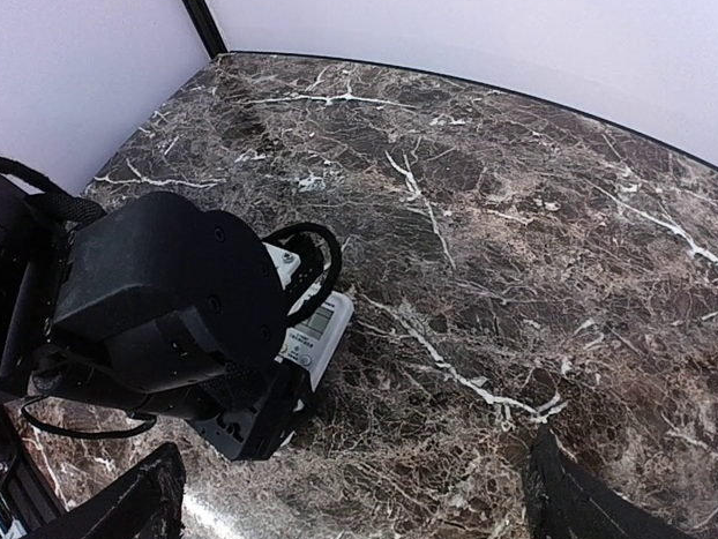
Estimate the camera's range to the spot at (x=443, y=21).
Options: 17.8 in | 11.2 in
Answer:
17.8 in
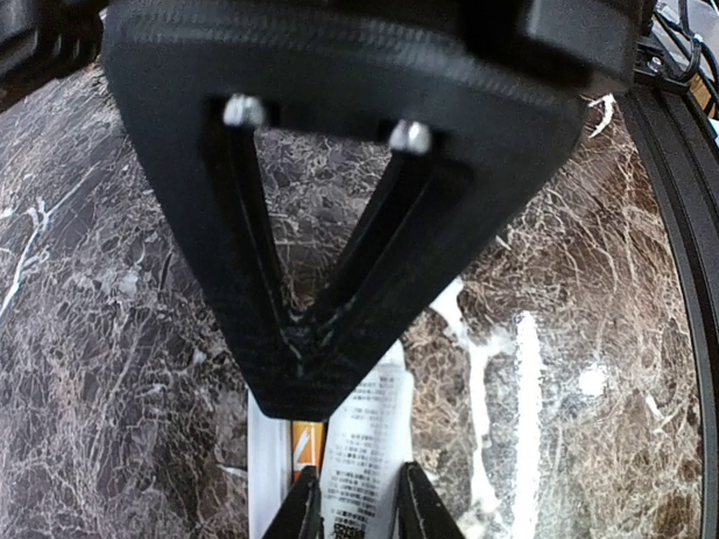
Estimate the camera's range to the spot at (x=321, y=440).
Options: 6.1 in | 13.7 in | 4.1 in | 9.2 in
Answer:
4.1 in
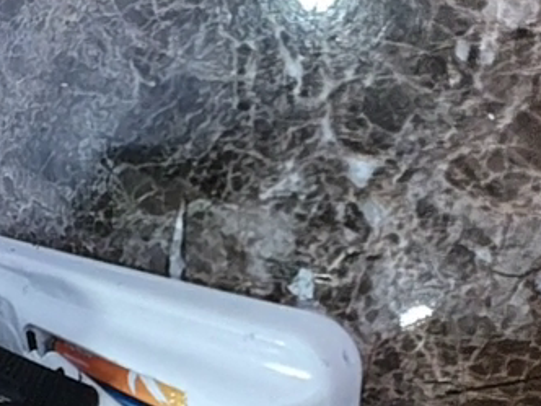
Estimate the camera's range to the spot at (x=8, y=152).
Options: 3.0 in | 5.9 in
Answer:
5.9 in
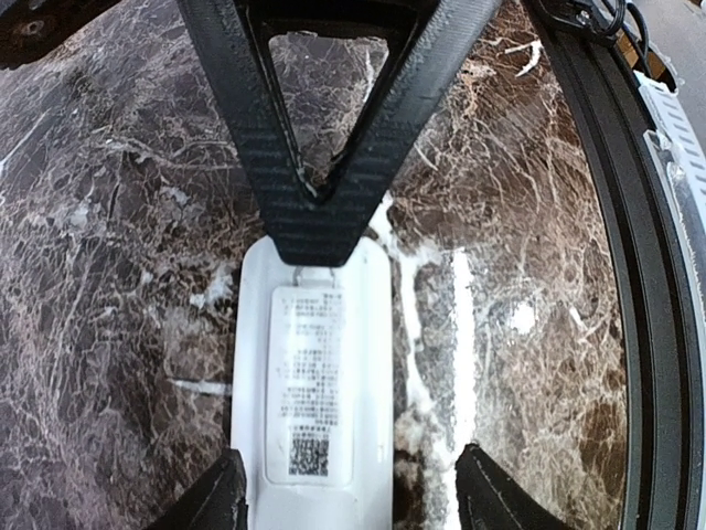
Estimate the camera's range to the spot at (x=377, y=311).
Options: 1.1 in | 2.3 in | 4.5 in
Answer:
4.5 in
